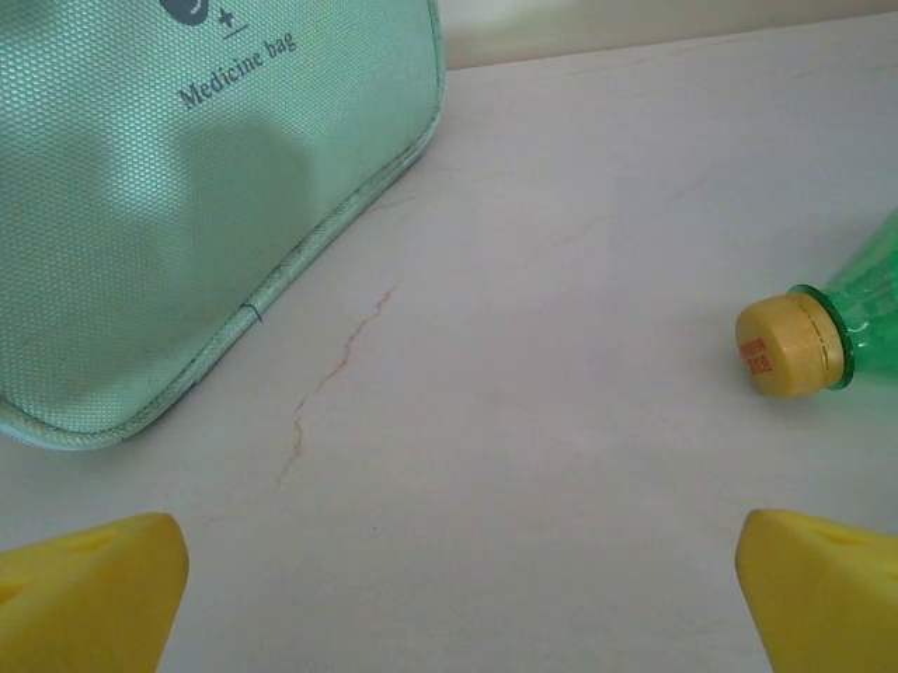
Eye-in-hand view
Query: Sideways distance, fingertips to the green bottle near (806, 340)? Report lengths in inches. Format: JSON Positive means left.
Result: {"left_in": -3.8}
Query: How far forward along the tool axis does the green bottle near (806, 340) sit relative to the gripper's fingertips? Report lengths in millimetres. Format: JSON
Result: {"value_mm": 67}
